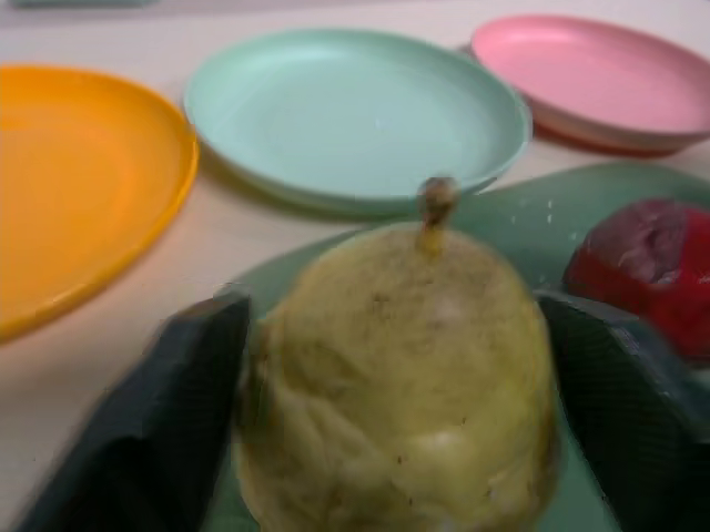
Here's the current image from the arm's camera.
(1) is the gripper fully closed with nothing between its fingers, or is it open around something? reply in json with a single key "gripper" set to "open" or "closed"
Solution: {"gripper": "open"}
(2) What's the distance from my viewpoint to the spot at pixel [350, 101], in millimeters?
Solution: 292
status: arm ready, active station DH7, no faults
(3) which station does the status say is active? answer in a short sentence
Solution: the active station is DH7.
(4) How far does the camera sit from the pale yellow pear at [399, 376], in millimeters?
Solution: 67
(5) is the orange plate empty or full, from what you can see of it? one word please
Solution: empty
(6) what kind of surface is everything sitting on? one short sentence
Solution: it's all on a plain, pale tabletop.
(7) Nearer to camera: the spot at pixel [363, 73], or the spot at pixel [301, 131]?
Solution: spot at pixel [301, 131]
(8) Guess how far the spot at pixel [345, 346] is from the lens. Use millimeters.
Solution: 70
